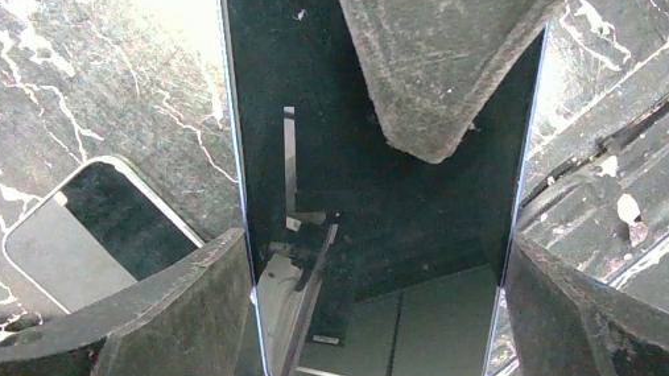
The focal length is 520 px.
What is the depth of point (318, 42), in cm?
11.0
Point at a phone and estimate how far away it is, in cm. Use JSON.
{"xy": [102, 232], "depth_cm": 24.6}
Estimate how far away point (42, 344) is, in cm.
6.6
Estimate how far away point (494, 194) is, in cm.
12.9
